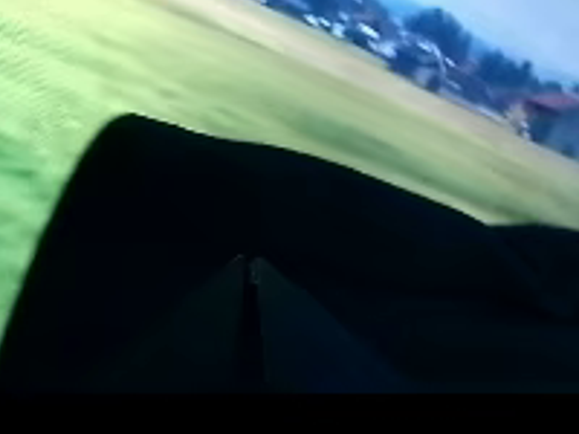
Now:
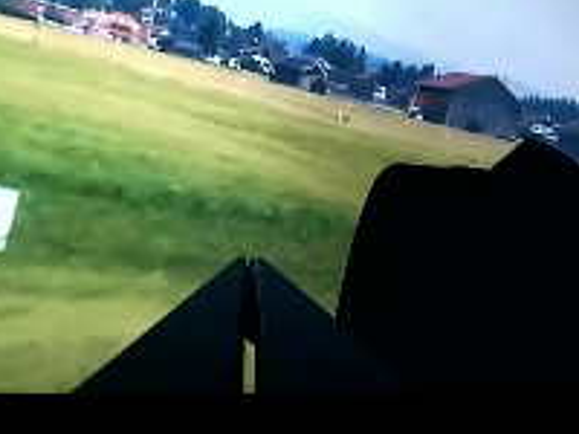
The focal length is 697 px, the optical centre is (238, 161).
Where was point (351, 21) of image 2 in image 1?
[466, 6]
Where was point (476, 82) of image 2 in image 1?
out of view
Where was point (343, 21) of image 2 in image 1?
[457, 4]
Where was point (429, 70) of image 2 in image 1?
[536, 83]
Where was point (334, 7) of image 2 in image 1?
out of view
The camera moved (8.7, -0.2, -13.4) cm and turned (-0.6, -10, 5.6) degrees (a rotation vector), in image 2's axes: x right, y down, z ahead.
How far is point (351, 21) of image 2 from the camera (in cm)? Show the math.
Same point in image 1: (466, 6)
Lens distortion: small
Without the rotation = (466, 6) rotated by (0.6, 10, -5.6) degrees = (592, -43)
Disparity in x = 592 - 351 = 241 px
Pixels from centre = 592 - 238 = 354 px
Depth = (focal length * move right - pixels from centre * move ahead) / disparity = (697 * 8.7 - 354 * (-13.4)) / 241 = (6063.9 - (-4743.6)) / 241 = 10807.5 / 241 = 44.8 cm
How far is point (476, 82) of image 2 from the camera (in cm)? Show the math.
Same point in image 1: out of view, so can't triangulate
Estimated depth ≈ 48.8 cm
